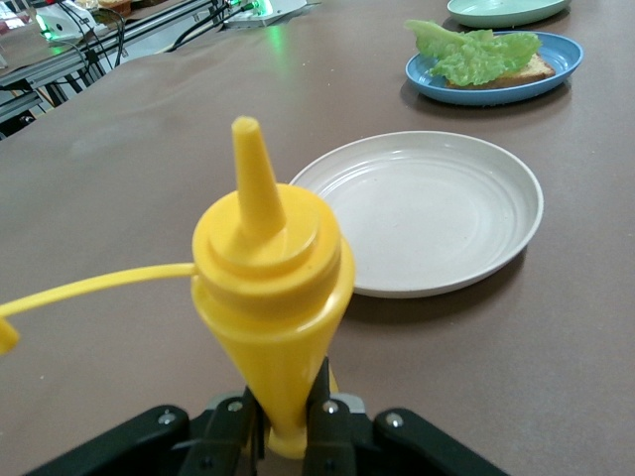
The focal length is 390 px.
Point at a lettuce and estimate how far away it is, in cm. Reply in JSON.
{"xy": [474, 57], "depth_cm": 44.5}
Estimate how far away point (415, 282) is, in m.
0.254
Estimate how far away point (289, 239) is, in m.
0.089
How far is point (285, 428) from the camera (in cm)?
13.9
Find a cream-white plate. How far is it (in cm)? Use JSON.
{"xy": [435, 208], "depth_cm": 31.2}
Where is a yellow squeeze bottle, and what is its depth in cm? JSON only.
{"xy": [272, 283], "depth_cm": 8.7}
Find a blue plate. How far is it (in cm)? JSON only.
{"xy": [561, 52], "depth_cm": 46.4}
